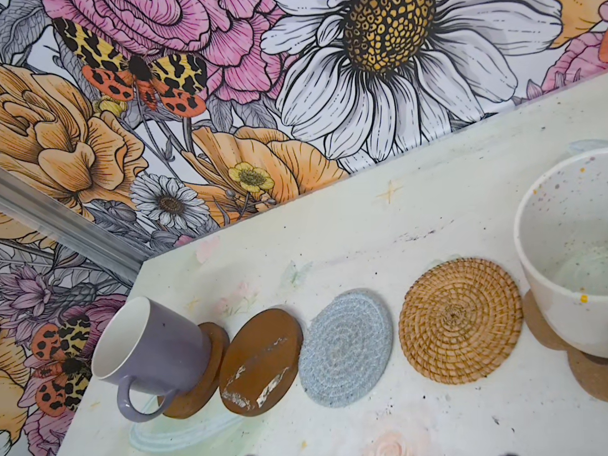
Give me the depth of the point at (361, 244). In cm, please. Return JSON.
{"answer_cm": 41.9}
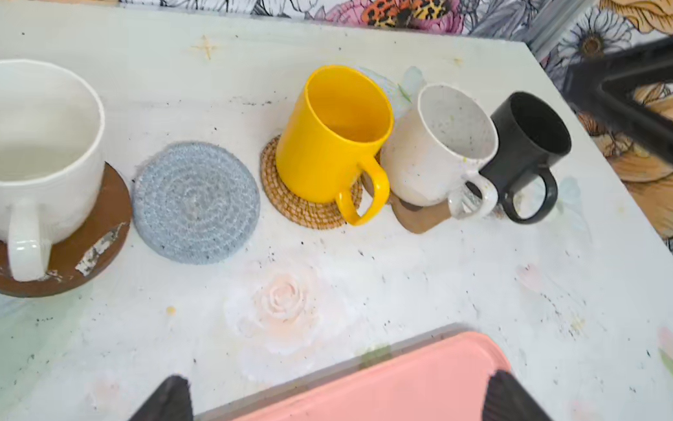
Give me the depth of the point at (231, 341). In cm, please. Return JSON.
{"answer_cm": 34.1}
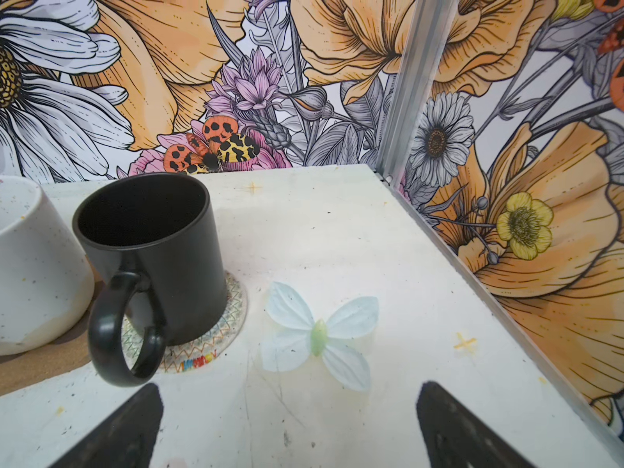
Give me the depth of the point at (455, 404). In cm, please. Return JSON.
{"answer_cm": 8.2}
